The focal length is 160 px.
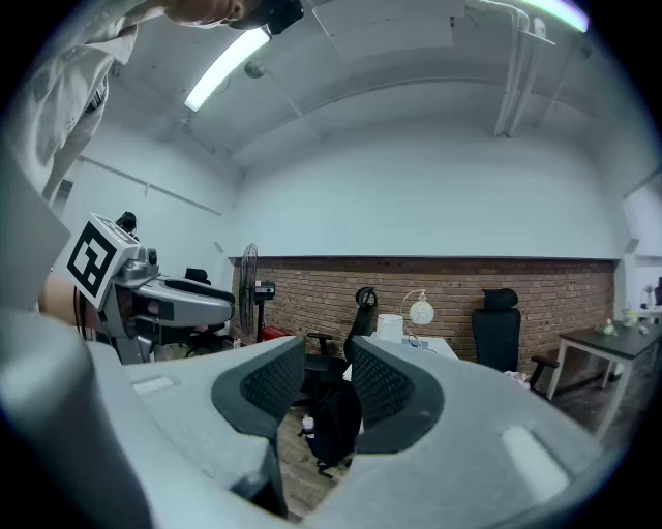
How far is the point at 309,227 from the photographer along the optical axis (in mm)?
1676

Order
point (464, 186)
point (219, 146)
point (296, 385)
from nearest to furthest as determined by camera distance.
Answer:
point (296, 385) → point (464, 186) → point (219, 146)

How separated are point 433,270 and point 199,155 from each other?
346.6 centimetres

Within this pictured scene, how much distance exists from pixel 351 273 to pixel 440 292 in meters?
0.827

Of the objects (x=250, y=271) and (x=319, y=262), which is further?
(x=319, y=262)

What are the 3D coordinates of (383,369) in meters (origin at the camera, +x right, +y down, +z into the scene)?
(0.026, 0.053, 0.067)

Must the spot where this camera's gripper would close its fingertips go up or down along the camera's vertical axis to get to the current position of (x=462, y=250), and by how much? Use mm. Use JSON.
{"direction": "up", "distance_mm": 142}

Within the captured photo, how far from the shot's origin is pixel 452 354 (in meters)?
0.696

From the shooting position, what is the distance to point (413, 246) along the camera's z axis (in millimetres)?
1197

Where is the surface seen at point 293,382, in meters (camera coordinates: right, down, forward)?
(-0.023, 0.076, 0.082)

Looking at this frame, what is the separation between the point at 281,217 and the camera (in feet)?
6.221

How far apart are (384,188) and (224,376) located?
5.282ft

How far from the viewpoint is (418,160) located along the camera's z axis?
48.99 inches

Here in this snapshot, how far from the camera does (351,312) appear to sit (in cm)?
148.7

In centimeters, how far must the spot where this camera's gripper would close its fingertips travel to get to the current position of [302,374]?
3.1

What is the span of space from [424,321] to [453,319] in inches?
25.22

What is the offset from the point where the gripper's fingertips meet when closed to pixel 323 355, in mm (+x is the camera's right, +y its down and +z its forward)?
(-69, 924, 1375)

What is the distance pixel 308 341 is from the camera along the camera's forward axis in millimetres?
1663

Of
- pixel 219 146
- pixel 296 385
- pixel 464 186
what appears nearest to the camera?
pixel 296 385

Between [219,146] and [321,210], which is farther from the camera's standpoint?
[219,146]

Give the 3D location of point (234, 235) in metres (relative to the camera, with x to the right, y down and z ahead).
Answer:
(-1.609, -0.449, 2.368)

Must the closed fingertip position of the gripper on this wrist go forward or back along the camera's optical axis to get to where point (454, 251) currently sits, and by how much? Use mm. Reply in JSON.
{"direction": "forward", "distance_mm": 942}

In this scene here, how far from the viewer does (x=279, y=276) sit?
1946 millimetres

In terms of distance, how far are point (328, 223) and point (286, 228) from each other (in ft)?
1.884

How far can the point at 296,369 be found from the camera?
0.087m

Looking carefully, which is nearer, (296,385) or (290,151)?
(296,385)

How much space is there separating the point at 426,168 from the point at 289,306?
2.088 metres
